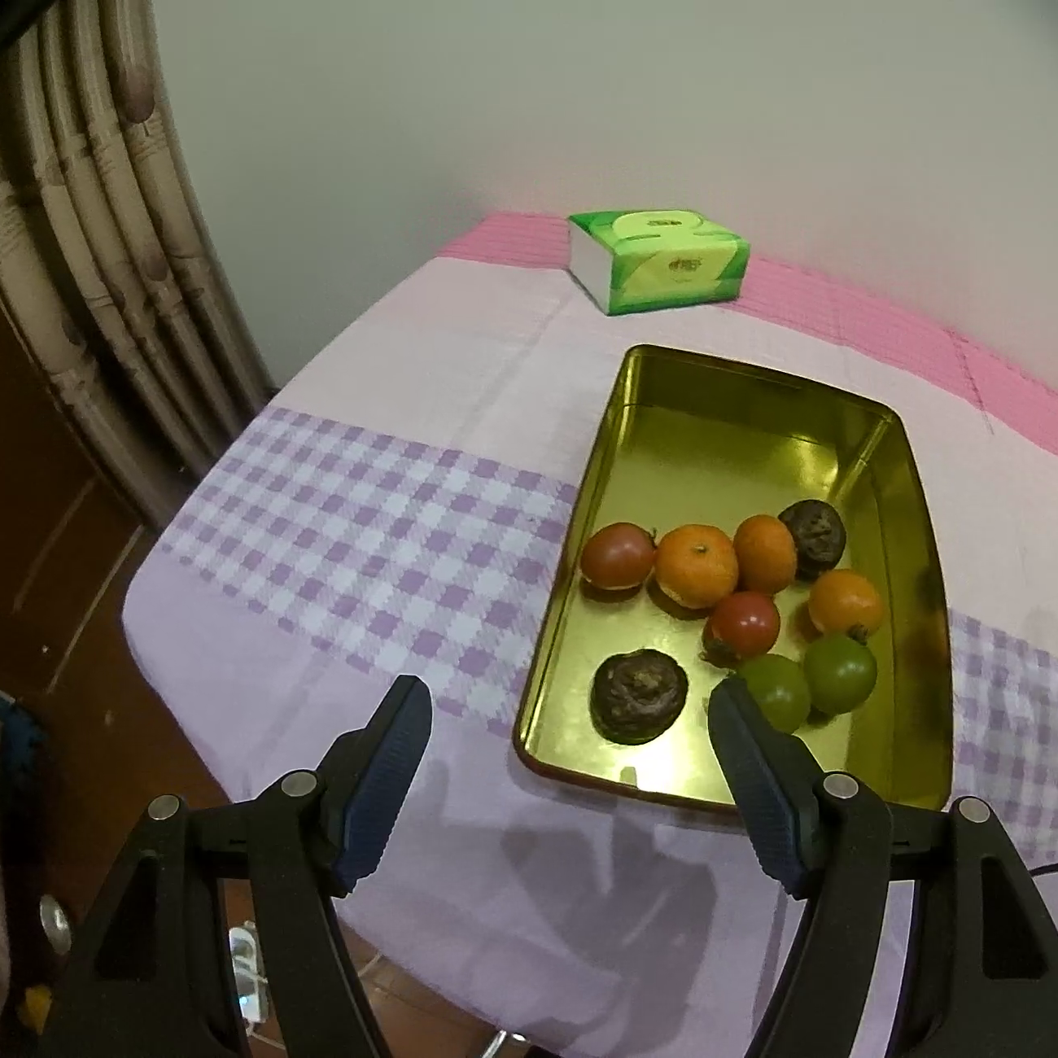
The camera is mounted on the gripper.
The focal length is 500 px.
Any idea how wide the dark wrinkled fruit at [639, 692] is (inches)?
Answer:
1.4 inches.
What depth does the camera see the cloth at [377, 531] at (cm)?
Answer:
25.8 centimetres.
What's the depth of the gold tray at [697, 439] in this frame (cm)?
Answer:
29.0 centimetres.
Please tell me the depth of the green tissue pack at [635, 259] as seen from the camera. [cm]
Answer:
32.9 centimetres.
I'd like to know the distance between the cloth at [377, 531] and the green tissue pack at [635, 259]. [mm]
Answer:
269 millimetres.
